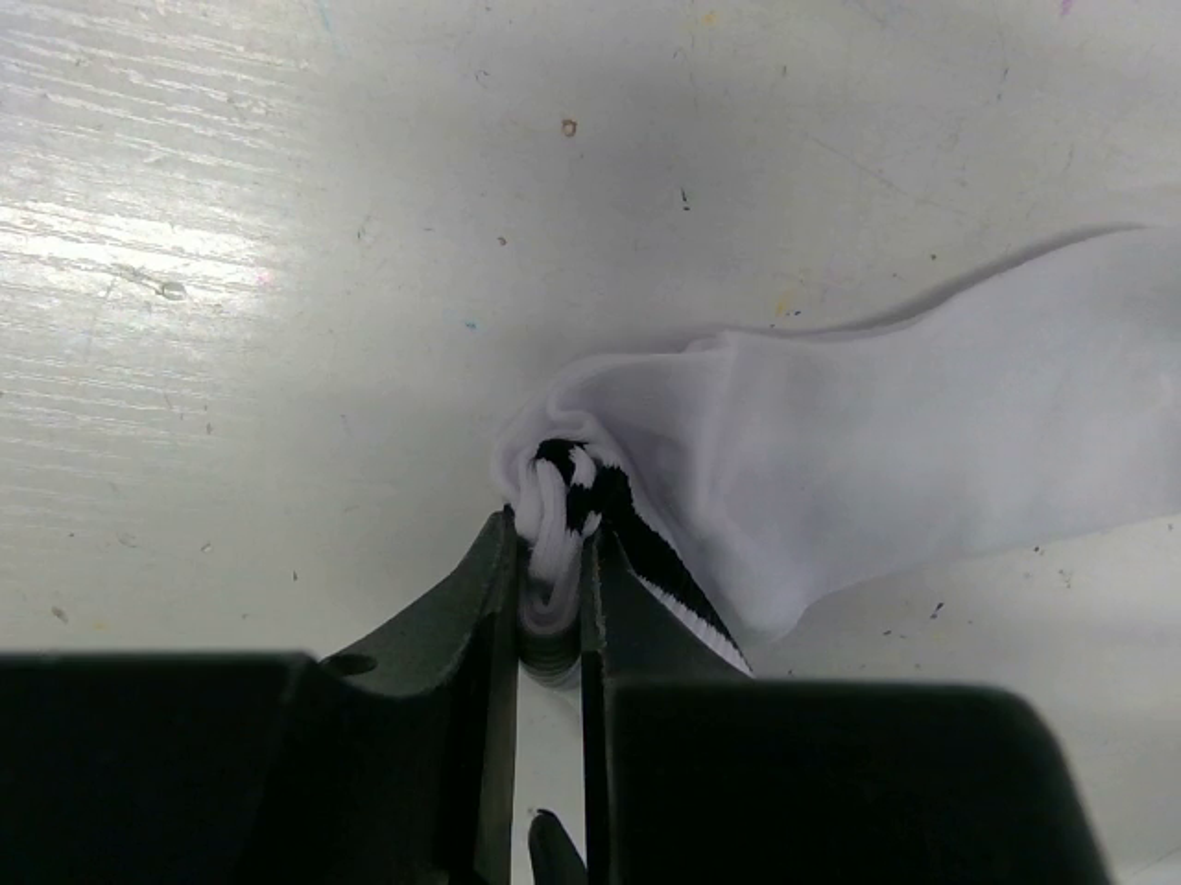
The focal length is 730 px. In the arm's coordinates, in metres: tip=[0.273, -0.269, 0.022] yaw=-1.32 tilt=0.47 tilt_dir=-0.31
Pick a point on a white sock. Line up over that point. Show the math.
White sock: pixel (798, 469)
Spot straight below the gripper: (559, 532)
Offset right in the image: about 0.063 m
Offset up in the image: about -0.001 m
Image right, in the arm's axes = (cos(yaw), sin(yaw)) = (cos(-1.32), sin(-1.32)) = (0.248, -0.969)
Image up, in the arm's axes = (-sin(yaw), cos(yaw)) = (0.969, 0.248)
Move = offset right * image right + offset up * image up = 0.063 * (0.248, -0.969) + (-0.001) * (0.969, 0.248) = (0.015, -0.061) m
Target = tip + move = (0.273, -0.269) + (0.015, -0.061) = (0.288, -0.330) m
Distance to move = sqrt(0.015^2 + (-0.061)^2) = 0.063 m
Lined up before the move (within 0.02 m)? 0.063 >= 0.02, so no
